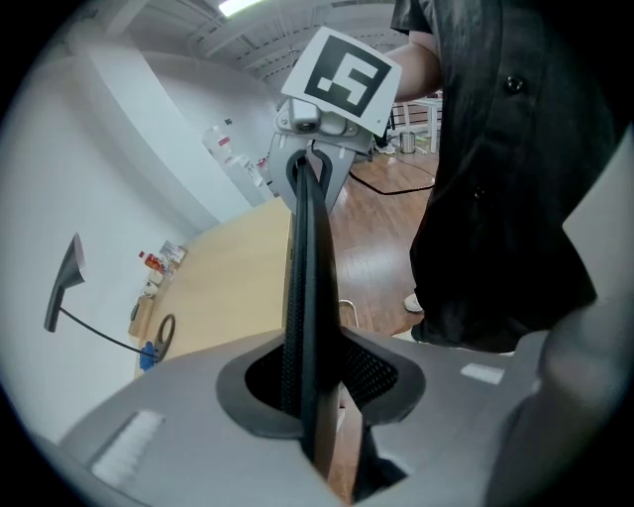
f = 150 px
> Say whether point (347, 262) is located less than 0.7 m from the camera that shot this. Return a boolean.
false
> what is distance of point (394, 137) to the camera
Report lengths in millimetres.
approx. 2255 mm
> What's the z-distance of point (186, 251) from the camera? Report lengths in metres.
approx. 0.715 m
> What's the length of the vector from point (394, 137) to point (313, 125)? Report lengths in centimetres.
approx. 338.0 cm
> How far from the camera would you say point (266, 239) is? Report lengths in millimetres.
approx. 484 mm
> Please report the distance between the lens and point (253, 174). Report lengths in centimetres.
approx. 170.3 cm
